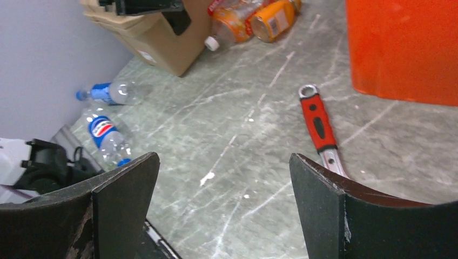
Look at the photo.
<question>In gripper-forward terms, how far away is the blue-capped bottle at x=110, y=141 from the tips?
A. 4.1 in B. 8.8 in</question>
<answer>B</answer>
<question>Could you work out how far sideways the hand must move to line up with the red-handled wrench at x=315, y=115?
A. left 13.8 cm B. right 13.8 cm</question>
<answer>B</answer>
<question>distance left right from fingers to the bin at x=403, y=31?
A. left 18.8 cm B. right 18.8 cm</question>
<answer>B</answer>
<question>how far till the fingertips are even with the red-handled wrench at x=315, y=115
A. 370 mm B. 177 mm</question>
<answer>B</answer>
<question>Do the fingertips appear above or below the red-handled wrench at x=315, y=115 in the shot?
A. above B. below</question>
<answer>B</answer>
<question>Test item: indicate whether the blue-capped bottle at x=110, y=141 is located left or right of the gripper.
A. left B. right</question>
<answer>A</answer>
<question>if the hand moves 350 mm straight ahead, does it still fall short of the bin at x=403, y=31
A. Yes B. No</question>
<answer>B</answer>
